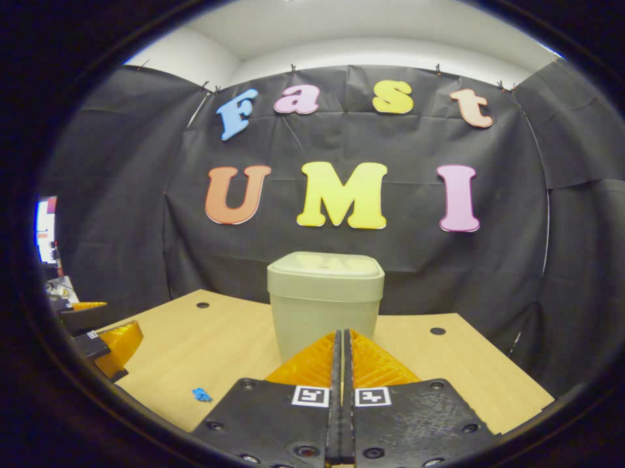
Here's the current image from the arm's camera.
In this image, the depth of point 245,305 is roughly 30 inches.
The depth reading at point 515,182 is 20 inches.
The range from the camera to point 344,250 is 31 inches.
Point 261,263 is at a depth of 34 inches.
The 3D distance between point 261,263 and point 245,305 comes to 8 inches.
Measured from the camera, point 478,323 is 23 inches away.
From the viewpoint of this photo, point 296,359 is 4 inches away.
